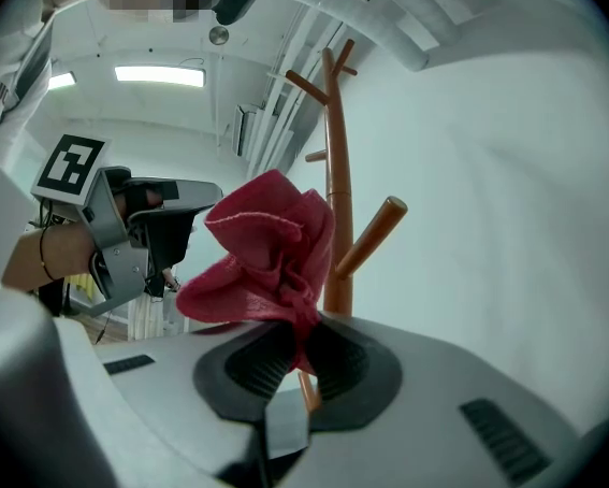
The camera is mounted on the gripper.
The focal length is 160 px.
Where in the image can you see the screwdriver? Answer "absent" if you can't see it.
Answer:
absent
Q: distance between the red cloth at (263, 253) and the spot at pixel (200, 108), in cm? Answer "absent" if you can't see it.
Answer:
~323.1 cm
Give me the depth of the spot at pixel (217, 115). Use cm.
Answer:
~181.2 cm
